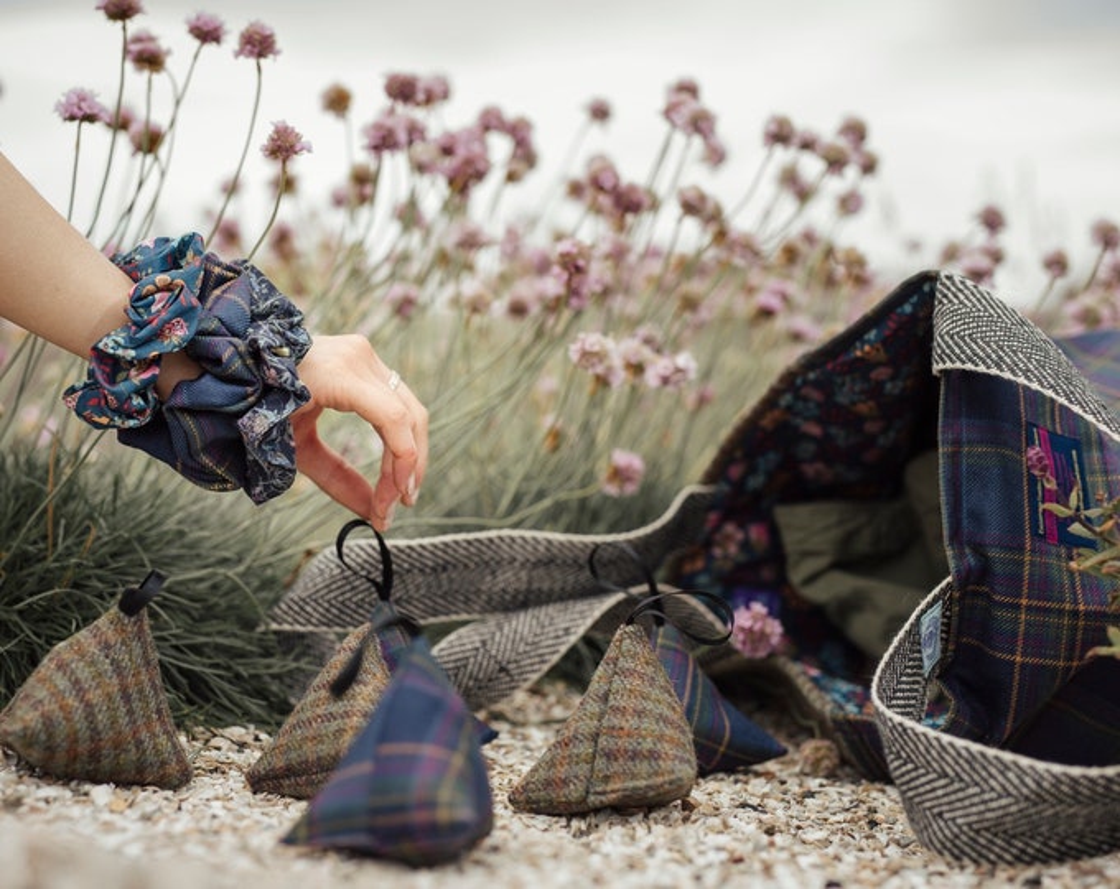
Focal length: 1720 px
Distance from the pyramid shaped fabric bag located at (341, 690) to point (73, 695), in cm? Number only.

12.8

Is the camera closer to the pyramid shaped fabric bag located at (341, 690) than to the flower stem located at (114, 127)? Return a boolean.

true

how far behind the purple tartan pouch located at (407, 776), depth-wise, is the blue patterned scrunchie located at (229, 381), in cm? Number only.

12.9

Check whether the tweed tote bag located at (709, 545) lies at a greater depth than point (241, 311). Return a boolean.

true

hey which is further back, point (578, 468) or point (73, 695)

point (578, 468)

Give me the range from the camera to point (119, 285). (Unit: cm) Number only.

85.9

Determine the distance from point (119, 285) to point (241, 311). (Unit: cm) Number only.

6.1

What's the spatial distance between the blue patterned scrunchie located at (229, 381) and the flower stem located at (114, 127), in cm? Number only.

22.9

